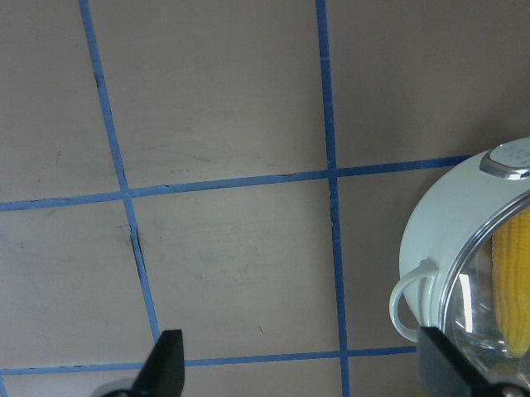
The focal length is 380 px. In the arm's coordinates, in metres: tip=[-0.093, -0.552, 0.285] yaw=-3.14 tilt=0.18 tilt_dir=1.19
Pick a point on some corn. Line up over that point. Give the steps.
Corn: pixel (510, 250)
Going straight down, the gripper lands at: (294, 184)
Offset right in the picture ≈ 0.199 m
Offset up in the picture ≈ -0.040 m
Picture right, in the arm's axes = (cos(yaw), sin(yaw)) = (cos(-3.14), sin(-3.14)) = (-1.000, -0.002)
Picture up, in the arm's axes = (-sin(yaw), cos(yaw)) = (0.002, -1.000)
Move = offset right × picture right + offset up × picture up = 0.199 × (-1.000, -0.002) + (-0.040) × (0.002, -1.000) = (-0.199, 0.040) m
Target = tip + move = (-0.093, -0.552) + (-0.199, 0.040) = (-0.292, -0.512) m
Distance to move = √((-0.199)² + 0.040²) = 0.203 m
Lined up to begin with (within 0.02 m)? 0.203 ≥ 0.02, so no
